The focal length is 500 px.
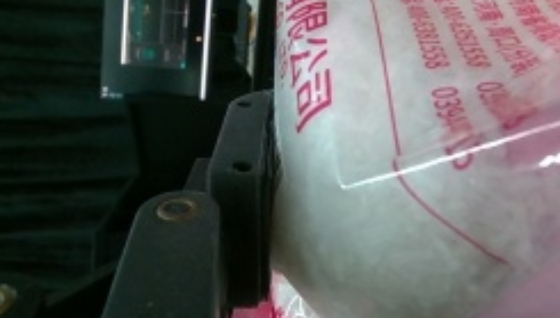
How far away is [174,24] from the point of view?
162.6 centimetres

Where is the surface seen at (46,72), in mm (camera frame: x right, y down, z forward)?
(-919, -345, 1991)

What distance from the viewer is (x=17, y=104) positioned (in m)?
2.022

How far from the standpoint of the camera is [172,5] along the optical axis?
1.613m

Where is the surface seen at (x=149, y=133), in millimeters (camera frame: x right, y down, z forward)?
(-482, -95, 1870)

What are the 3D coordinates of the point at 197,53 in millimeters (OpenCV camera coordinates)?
(-273, -352, 1660)

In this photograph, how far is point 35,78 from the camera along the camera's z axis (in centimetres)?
199.7

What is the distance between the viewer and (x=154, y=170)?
76.04 inches

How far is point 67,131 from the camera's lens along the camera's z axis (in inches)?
81.08

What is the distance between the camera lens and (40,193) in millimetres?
2123

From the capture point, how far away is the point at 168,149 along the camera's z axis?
1.884 meters

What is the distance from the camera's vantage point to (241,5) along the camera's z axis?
1.529 metres
